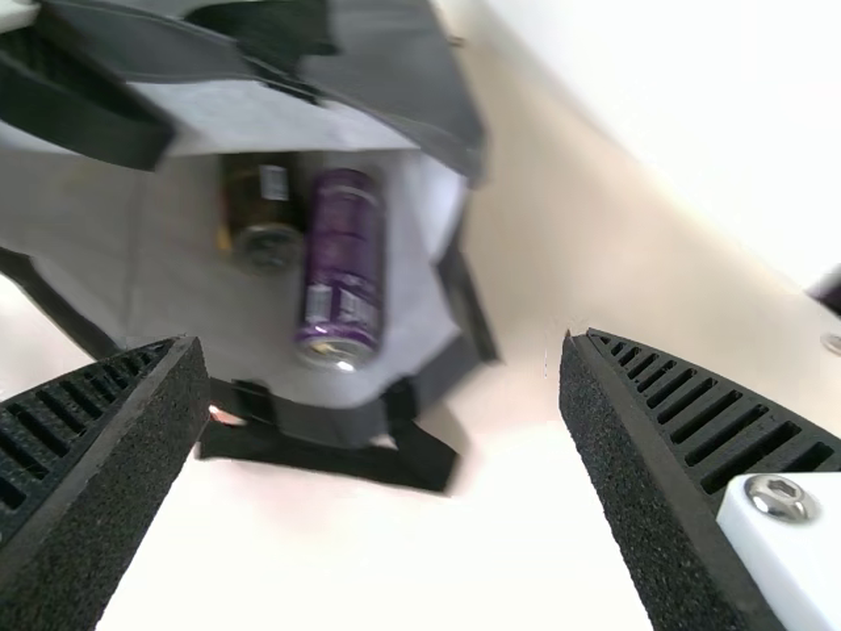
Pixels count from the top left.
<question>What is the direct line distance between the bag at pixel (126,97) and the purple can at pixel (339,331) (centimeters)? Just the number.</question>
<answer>18.4</answer>
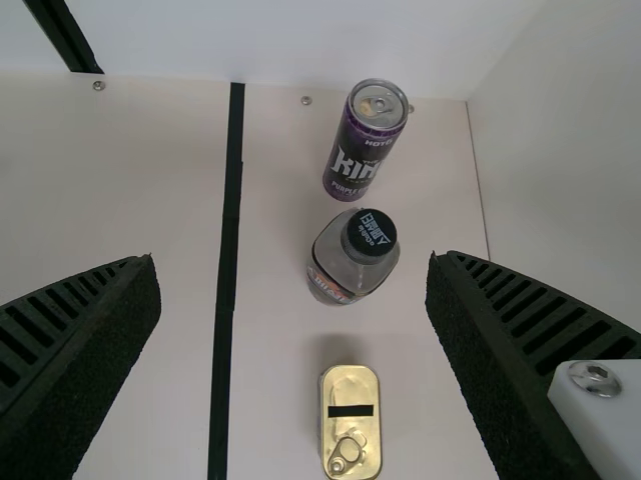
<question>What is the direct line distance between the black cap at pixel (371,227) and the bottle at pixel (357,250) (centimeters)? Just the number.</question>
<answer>2.1</answer>
